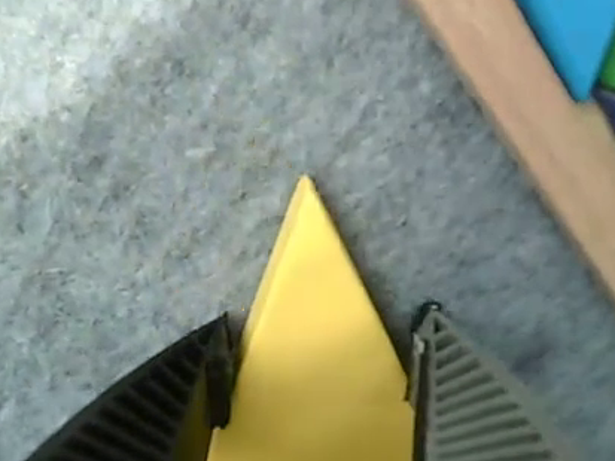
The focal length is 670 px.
Q: From where the camera stands, is the grey carpet seen at column 17, row 107 or the yellow triangle seen at column 306, row 405 closer?
A: The grey carpet
Q: Please determine how far apart point column 331, row 246 and the grey carpet seen at column 17, row 107 are. In mm, please. No need to be exact.
A: Approximately 53 mm
Q: depth check: point column 435, row 427 beyond point column 134, row 295?
A: No
Q: What is the depth value of point column 331, row 246? In mm, please. No need to be exact.
A: Approximately 109 mm
Q: Work out how far point column 277, row 372 is from the camera's viewpoint. In mm, please. No need to be exact.
A: Approximately 118 mm
Q: Could you estimate how far point column 87, row 458 is from the camera? In mm, please. No need to be exact.
A: Approximately 89 mm
Q: How far back from the lens is point column 221, row 360? In mm, please. No need to be exact.
A: Approximately 112 mm
